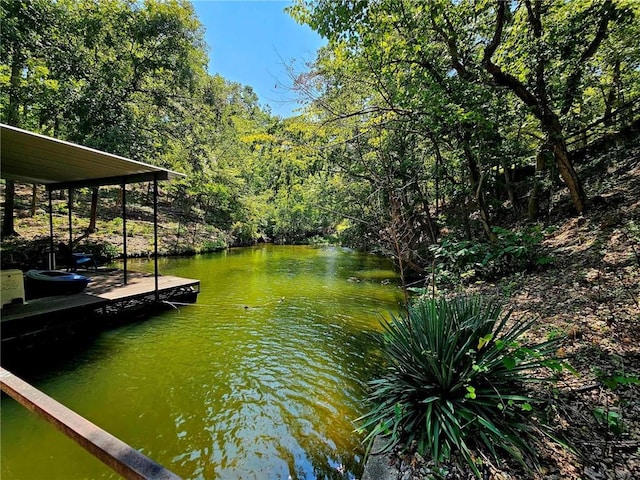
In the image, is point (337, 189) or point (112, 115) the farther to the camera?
point (337, 189)

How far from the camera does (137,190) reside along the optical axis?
19.4 metres

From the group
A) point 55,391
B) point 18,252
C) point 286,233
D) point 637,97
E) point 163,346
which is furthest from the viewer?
point 286,233

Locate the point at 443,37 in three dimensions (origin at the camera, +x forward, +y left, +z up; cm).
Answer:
(559, -231, 379)

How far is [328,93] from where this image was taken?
7.20 meters

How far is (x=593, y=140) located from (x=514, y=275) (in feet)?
22.0

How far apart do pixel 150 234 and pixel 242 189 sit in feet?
24.9

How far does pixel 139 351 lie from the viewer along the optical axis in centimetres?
491

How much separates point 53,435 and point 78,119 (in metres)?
10.5

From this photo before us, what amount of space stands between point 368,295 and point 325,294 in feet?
4.12

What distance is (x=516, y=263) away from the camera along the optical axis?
587cm

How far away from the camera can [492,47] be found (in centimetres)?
536

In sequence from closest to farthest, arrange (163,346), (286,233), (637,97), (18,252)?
(163,346)
(637,97)
(18,252)
(286,233)

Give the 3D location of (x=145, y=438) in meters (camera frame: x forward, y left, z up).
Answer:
(2.99, 1.75, -1.99)

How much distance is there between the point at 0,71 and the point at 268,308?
10.8 m

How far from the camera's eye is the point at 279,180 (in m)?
29.5

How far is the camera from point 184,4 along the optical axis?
11047 mm

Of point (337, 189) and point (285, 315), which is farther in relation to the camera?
point (337, 189)

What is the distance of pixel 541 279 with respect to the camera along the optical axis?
505cm

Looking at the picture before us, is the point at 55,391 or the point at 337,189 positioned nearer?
the point at 55,391

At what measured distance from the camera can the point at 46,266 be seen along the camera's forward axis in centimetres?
849

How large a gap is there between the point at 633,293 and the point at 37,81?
47.3ft

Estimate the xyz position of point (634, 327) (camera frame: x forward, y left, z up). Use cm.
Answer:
(293, -309, -86)
